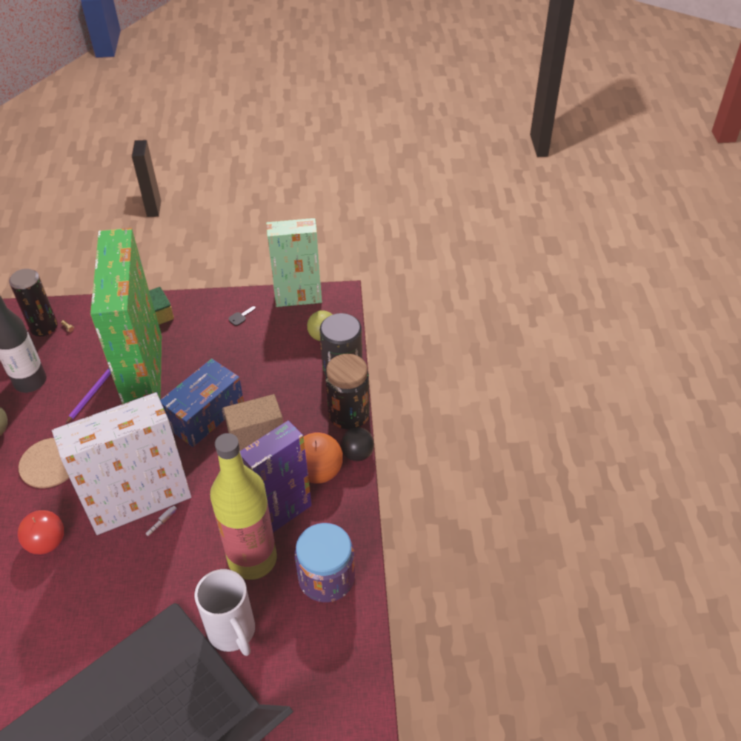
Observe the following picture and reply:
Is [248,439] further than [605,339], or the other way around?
[605,339]

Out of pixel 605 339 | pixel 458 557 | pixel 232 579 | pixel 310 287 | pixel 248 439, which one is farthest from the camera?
pixel 605 339

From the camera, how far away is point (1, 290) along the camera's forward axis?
3048 millimetres

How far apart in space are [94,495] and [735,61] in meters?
3.037

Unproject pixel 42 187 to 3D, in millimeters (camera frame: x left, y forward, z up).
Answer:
(1264, 3421, 704)

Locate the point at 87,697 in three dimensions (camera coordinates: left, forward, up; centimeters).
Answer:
(39.1, 122.8, -45.3)

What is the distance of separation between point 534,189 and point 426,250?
55.0 centimetres

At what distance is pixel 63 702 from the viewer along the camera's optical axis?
48.18 inches

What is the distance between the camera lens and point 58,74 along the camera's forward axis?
3.957 m

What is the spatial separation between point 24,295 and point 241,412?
48.9 centimetres

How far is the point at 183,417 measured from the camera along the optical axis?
1472 mm

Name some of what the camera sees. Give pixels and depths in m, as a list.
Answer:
- can (339,337): 1.536 m
- bottle (242,513): 1.217 m

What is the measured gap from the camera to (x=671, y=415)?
8.744ft

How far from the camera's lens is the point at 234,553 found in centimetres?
130.3

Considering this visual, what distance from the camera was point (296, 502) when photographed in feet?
4.597

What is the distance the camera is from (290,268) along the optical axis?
1671 mm

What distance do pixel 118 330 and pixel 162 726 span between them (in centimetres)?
58.8

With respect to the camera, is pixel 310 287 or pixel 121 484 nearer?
pixel 121 484
